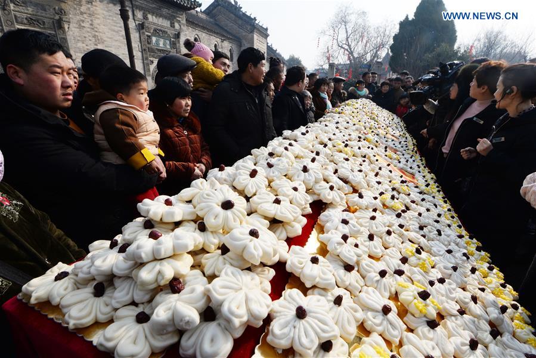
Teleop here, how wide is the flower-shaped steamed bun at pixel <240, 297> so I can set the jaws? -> 145 mm.
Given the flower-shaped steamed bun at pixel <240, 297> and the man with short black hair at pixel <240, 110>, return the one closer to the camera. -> The flower-shaped steamed bun.
